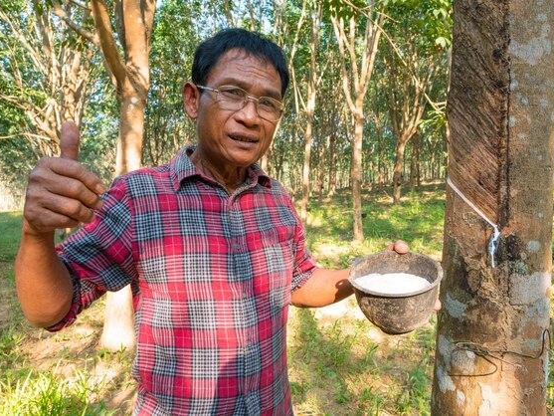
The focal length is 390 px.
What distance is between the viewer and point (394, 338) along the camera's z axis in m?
4.11

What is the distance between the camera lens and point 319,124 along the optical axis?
19537mm

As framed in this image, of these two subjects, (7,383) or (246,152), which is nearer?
(246,152)

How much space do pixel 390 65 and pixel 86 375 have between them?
496 inches

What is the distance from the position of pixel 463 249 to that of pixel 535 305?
279 mm

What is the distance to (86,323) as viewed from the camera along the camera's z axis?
15.3 feet

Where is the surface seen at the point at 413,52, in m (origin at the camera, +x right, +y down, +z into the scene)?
(4.10, -4.69, 11.74)

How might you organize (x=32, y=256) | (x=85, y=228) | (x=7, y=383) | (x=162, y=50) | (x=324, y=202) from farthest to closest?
1. (x=324, y=202)
2. (x=162, y=50)
3. (x=7, y=383)
4. (x=85, y=228)
5. (x=32, y=256)

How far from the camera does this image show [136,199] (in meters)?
1.23

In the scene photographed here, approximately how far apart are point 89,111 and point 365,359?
1275cm

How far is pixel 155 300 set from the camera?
121cm

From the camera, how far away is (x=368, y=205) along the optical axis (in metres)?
14.6

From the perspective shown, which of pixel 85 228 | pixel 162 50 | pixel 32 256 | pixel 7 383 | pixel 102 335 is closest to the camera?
pixel 32 256

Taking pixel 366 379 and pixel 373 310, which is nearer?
pixel 373 310

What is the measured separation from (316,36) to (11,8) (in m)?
6.05

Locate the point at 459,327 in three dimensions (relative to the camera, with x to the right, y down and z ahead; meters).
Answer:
(0.65, 0.43, 1.40)

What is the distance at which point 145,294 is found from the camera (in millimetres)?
1232

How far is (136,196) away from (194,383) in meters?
0.61

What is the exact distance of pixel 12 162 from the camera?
83.8ft

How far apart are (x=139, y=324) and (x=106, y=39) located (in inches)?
107

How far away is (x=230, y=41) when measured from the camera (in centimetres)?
138

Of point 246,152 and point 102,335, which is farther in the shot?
point 102,335

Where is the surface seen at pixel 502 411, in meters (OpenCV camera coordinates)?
(0.77, 0.69, 1.34)
